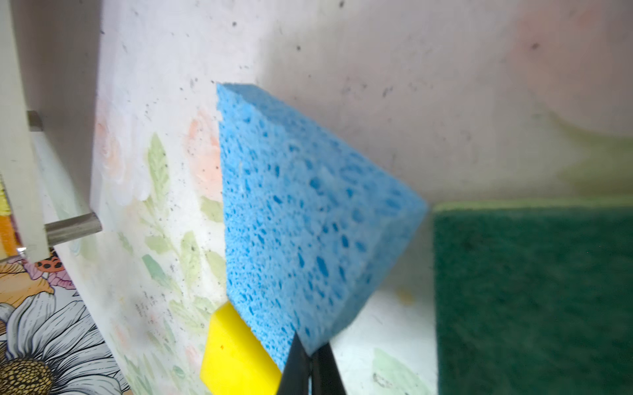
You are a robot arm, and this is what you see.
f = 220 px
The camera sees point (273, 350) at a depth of 0.11m.
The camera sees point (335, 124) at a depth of 0.09m.
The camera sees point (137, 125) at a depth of 0.17m.
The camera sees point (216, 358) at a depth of 0.15m.
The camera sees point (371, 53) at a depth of 0.08m.
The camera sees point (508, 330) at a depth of 0.06m.
